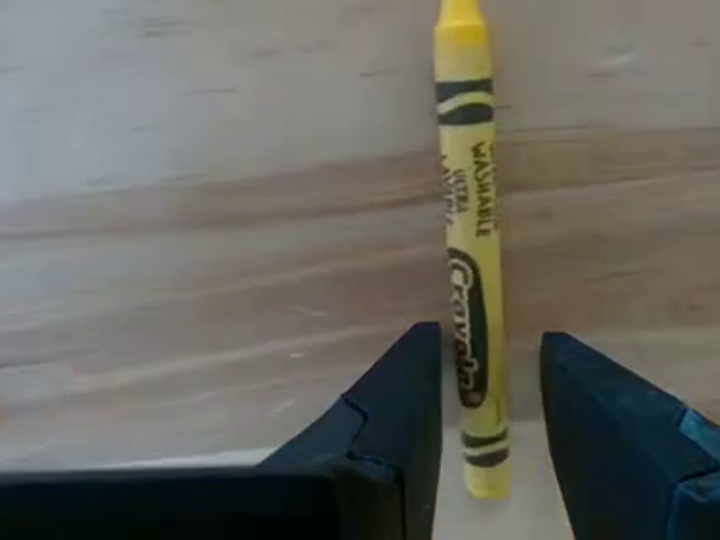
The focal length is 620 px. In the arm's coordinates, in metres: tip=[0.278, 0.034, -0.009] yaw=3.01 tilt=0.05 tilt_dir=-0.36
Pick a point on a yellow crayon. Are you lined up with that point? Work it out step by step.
Yellow crayon: pixel (470, 231)
Going straight down, the gripper lands at: (503, 354)
Offset right in the picture: about -0.006 m
Offset up in the picture: about 0.023 m
Picture right, in the arm's axes = (cos(yaw), sin(yaw)) = (cos(3.01), sin(3.01)) = (-0.991, 0.131)
Picture up, in the arm's axes = (-sin(yaw), cos(yaw)) = (-0.131, -0.991)
Move = offset right * picture right + offset up * picture up = -0.006 * (-0.991, 0.131) + 0.023 * (-0.131, -0.991) = (0.003, -0.024) m
Target = tip + move = (0.278, 0.034) + (0.003, -0.024) = (0.281, 0.010) m
Length of the move = sqrt(0.003^2 + (-0.024)^2) = 0.024 m
Lined up (within 0.02 m)? 0.024 >= 0.02, so no
